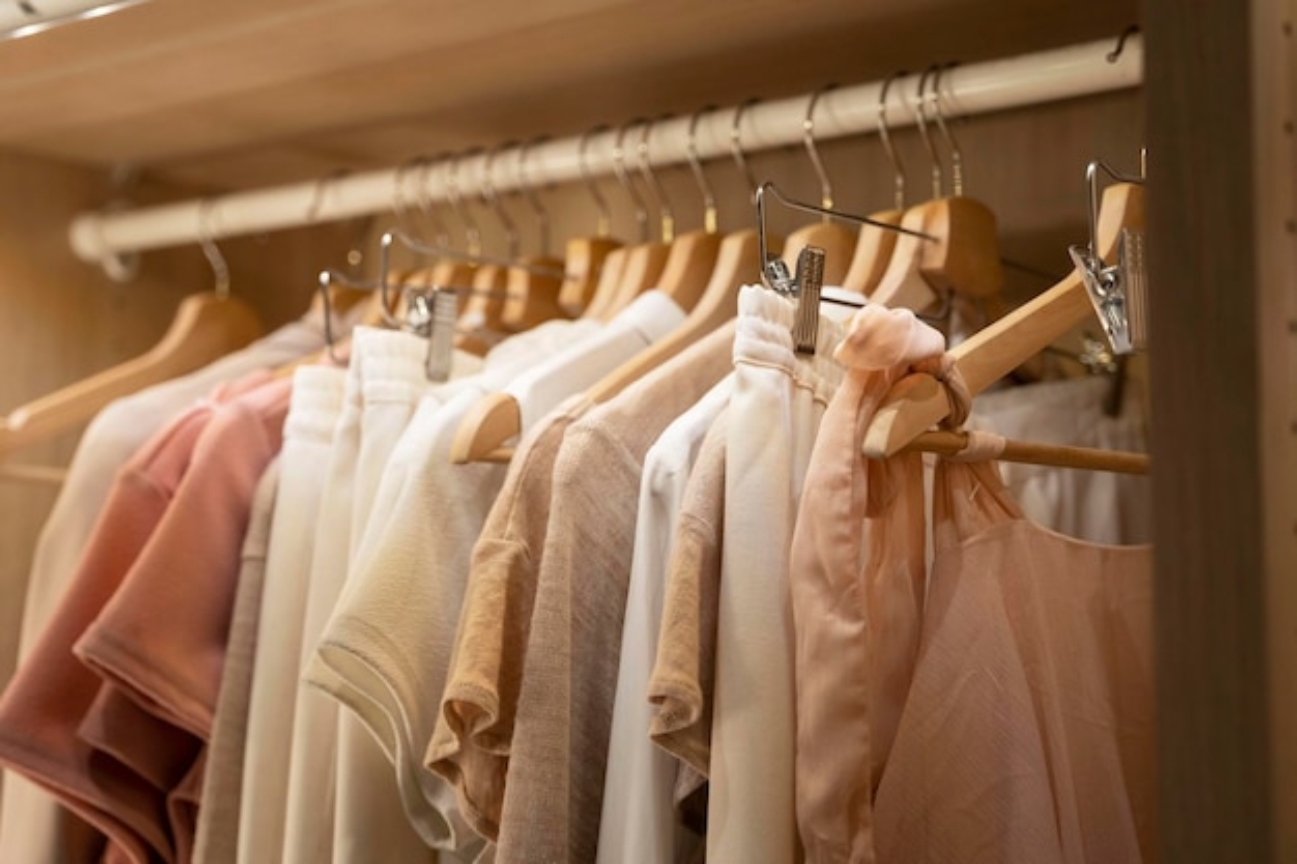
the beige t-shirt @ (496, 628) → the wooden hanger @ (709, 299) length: 35 centimeters
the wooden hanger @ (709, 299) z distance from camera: 180 centimeters
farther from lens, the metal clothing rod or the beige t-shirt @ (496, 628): the metal clothing rod
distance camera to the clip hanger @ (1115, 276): 157 centimeters
